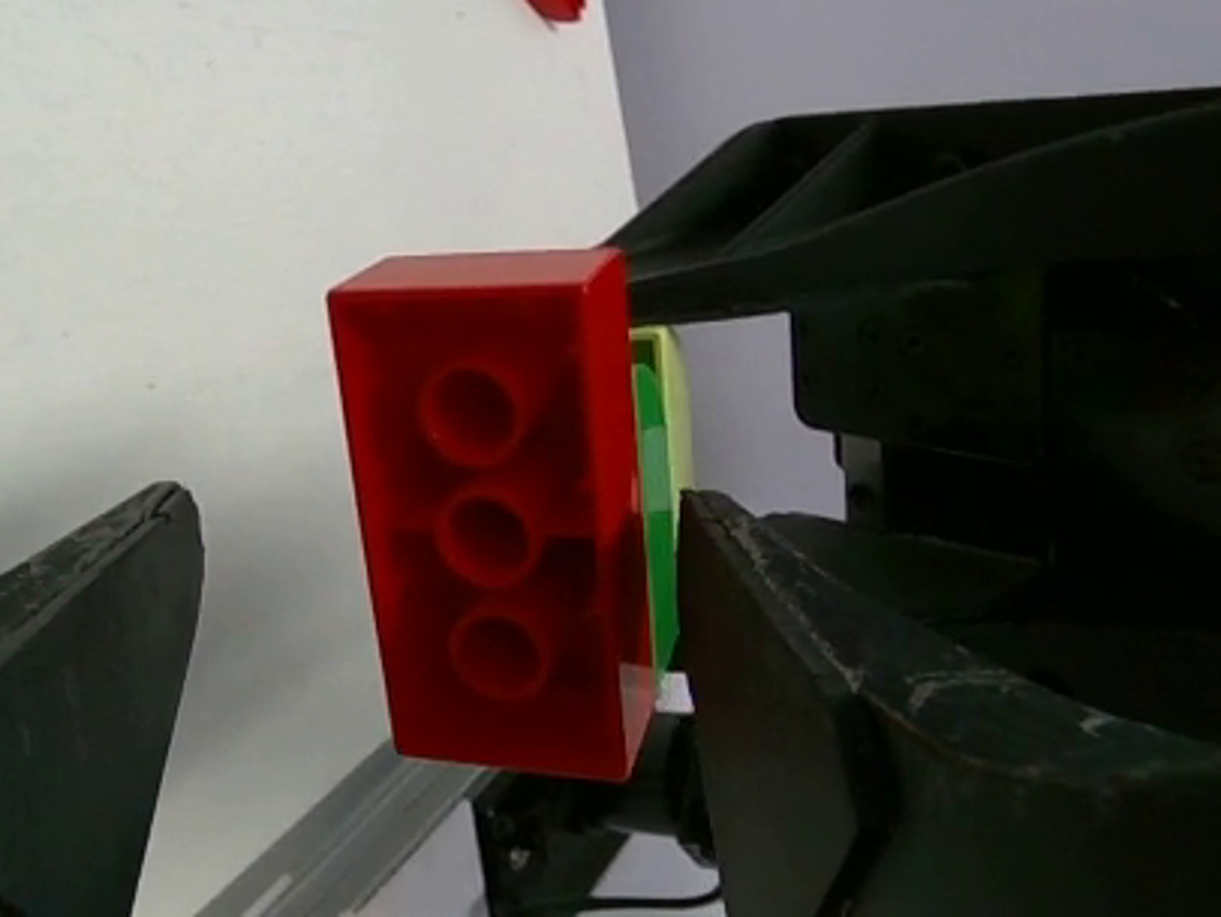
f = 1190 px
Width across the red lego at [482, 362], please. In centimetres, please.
About 3 centimetres.
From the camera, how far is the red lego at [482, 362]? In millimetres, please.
Roughly 136 millimetres from the viewpoint.
